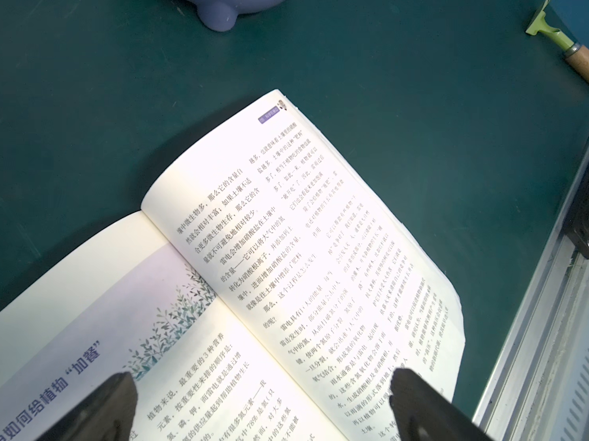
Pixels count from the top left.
Input: What planar nudge makes the fingers point straight at the exposed inner page near (264,208) (centimetres)?
Output: 0.0 to the left, then 1.0 up
Input: Please estimate how far the exposed inner page near (264,208) lies ahead of the gripper tips along its pointing axis. I need it in centimetres.
Output: 9.7
Input: Fingertips to the book near (261,294): how far (centimetres)?
Output: 7.5
